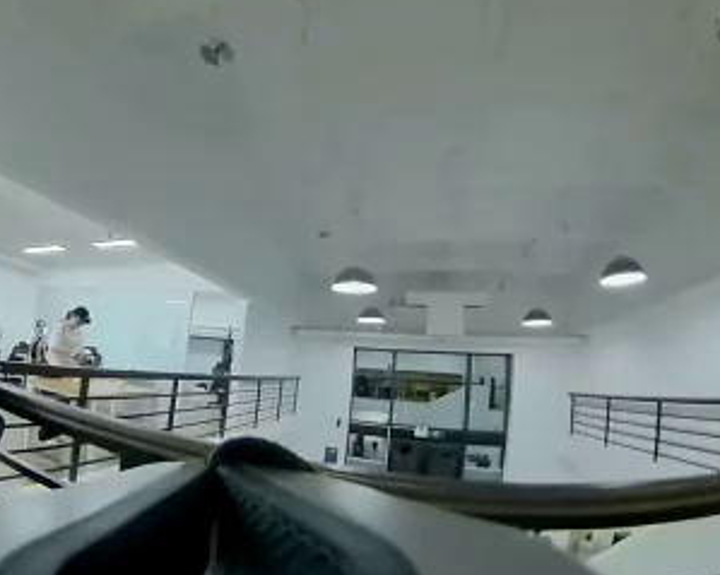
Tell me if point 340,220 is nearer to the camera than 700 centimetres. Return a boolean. true
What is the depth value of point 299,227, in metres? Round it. Roughly 5.12 metres.
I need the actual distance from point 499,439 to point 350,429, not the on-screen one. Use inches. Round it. That's roughly 122 inches.
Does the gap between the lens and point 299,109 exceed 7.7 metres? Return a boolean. false
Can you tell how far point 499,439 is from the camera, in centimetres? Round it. I'd say 753 centimetres.
